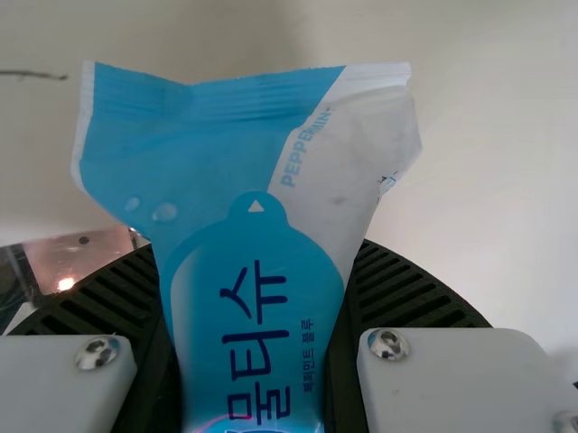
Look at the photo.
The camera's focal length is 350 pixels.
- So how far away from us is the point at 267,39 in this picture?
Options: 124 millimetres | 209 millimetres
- 124 millimetres
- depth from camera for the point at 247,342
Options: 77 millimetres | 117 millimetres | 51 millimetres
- 77 millimetres
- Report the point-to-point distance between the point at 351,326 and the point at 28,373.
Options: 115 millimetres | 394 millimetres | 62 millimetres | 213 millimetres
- 62 millimetres
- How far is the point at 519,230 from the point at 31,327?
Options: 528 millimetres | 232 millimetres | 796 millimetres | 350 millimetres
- 232 millimetres
